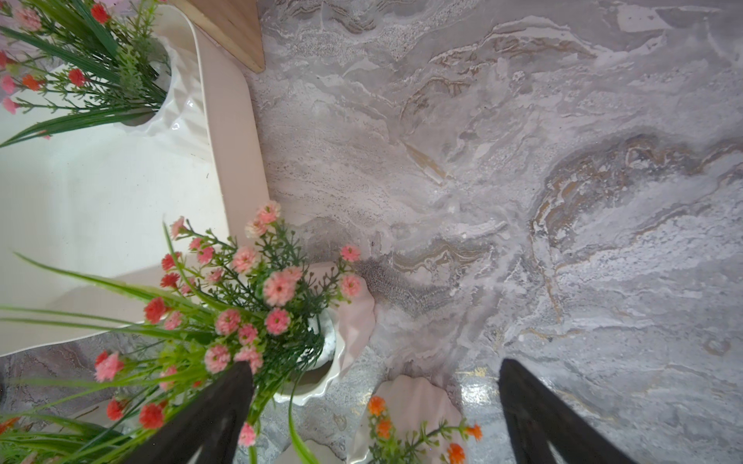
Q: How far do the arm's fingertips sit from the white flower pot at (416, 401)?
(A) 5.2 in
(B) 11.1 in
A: A
